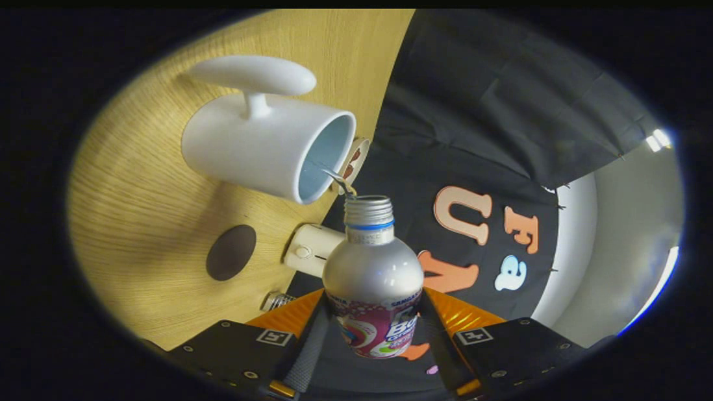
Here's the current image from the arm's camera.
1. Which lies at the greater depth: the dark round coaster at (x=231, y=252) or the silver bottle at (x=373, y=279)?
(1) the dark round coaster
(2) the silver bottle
1
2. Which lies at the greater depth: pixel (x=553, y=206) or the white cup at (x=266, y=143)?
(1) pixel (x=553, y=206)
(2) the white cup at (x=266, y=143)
1
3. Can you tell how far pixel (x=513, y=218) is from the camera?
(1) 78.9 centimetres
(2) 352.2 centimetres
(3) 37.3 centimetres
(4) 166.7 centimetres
1
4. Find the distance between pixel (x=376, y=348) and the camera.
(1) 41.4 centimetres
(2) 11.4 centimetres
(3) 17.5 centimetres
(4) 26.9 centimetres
2
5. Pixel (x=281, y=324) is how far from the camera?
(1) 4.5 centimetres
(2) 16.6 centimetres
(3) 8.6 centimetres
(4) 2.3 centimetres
3
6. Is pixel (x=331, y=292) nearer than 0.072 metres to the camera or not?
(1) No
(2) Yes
1
